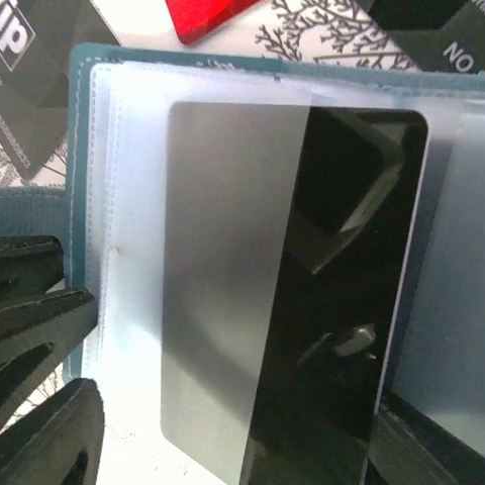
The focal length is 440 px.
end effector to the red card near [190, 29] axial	43 mm
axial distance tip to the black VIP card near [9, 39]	69 mm
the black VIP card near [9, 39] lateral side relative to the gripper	left
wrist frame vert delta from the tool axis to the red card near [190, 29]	up by 74 mm
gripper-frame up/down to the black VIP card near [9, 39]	up by 72 mm
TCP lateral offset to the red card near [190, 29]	left by 10 mm
